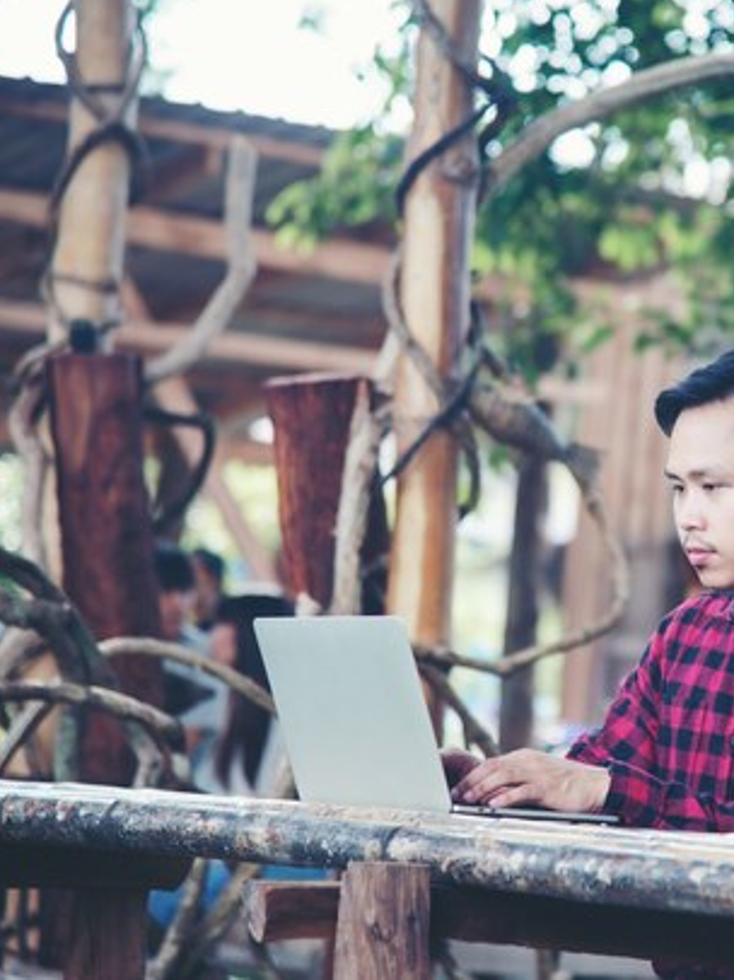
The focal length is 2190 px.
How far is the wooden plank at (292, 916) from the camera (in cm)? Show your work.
Endpoints: (245, 912), (338, 912)
Actual size ≈ 12.5 cm
Apparent size = 338 - 245 = 93 px
Distance = focal length × actual size / apparent size = 2190 × 12.5 / 93 = 294.4 cm
